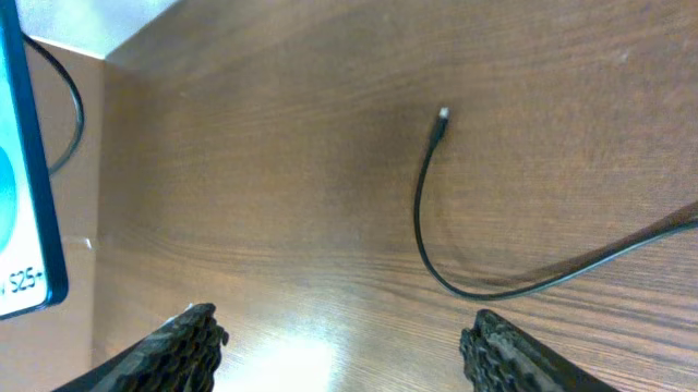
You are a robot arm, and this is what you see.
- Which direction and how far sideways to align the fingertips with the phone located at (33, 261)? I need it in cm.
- I'd say 13.6 cm to the left.
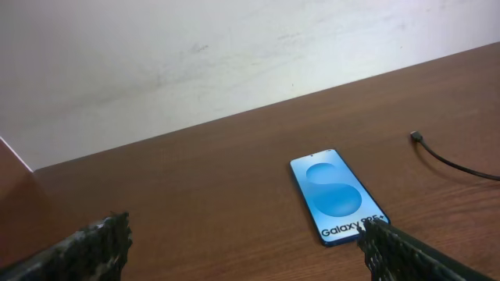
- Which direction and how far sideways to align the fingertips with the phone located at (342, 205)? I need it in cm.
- I'd say 11.0 cm to the right.
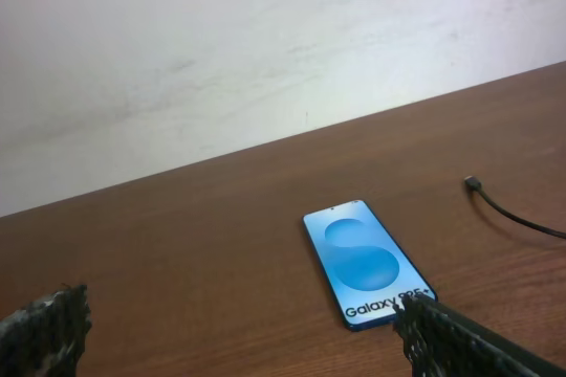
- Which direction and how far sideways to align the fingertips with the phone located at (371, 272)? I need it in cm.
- I'd say 10.9 cm to the right.
